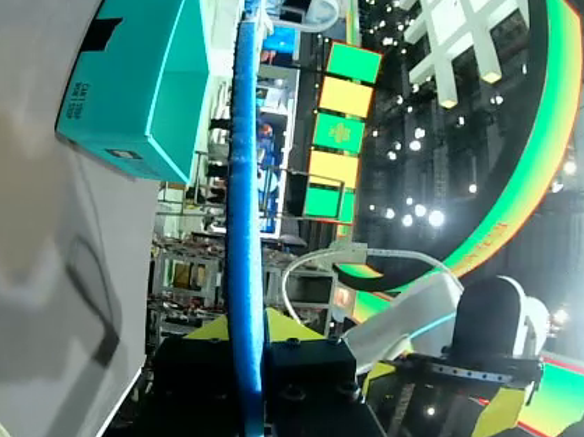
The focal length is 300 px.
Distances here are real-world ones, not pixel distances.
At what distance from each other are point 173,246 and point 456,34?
5.96 m

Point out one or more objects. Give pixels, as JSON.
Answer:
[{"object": "insole", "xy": [246, 189]}]

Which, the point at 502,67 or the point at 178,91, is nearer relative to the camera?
the point at 178,91

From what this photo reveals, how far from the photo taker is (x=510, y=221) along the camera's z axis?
11.405 ft

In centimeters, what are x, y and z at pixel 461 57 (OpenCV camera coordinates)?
(360.7, -323.0, 472.5)

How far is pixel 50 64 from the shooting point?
0.23 m

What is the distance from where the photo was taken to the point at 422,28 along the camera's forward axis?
5.38 m

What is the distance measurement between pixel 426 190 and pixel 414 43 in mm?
3717

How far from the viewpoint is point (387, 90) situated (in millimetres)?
7005

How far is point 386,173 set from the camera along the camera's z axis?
23.162 ft

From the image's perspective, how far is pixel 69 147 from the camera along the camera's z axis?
0.33 metres

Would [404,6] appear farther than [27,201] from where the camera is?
Yes

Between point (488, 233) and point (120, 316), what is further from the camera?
point (488, 233)

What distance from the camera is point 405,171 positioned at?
6.38m

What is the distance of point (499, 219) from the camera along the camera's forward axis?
3.61 metres

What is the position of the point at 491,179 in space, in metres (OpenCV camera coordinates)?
(3.461, -0.617, 4.244)

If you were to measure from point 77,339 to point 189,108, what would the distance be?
577 mm

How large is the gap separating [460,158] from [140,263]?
5795 millimetres
